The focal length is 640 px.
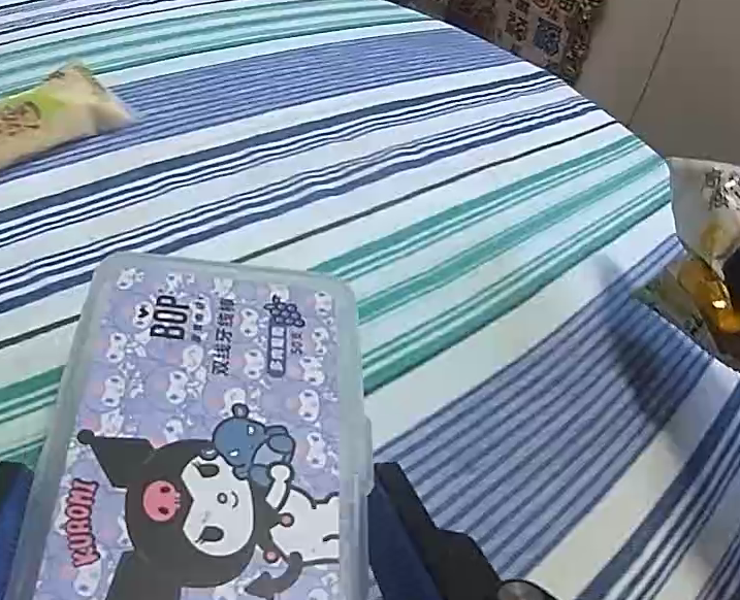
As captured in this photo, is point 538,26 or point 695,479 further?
point 538,26

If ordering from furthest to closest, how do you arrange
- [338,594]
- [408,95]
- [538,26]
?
1. [538,26]
2. [408,95]
3. [338,594]

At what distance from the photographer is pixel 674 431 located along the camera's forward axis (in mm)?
200

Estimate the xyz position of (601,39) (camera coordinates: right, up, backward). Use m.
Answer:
(0.362, 0.371, -0.840)

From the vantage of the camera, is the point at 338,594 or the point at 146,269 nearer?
the point at 338,594

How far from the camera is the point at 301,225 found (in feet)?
0.724

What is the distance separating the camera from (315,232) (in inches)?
8.67

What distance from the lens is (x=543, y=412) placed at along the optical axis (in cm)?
19.1

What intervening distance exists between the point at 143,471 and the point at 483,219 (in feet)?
0.602

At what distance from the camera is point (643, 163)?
0.337 metres

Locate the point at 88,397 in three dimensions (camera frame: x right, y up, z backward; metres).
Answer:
(-0.051, -0.018, -0.108)

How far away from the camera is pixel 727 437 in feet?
0.676

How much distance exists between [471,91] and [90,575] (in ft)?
1.023

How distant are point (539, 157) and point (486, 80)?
74mm

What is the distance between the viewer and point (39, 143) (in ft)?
0.662

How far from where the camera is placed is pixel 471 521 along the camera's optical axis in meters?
0.159

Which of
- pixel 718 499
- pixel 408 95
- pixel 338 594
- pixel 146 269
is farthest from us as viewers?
pixel 408 95

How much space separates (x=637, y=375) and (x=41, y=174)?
0.748ft

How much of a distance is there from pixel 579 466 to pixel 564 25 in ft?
2.752

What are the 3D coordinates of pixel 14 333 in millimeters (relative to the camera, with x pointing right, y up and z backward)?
(-99, -10, -158)

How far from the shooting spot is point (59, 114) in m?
0.204

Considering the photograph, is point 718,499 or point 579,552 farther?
point 718,499

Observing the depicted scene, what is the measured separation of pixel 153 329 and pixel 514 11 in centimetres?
94.1
